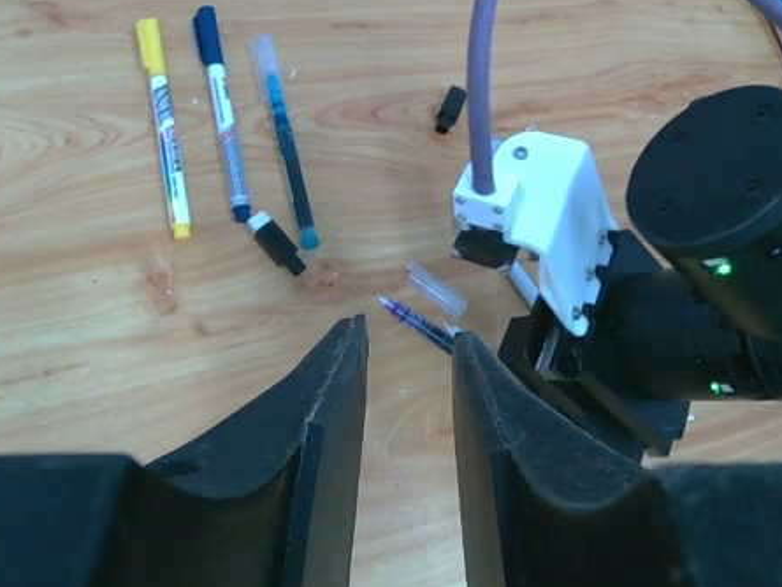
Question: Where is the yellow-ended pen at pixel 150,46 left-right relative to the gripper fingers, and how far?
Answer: 15.8 cm left.

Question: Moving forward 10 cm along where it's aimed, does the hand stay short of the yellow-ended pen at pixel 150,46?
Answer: Yes.

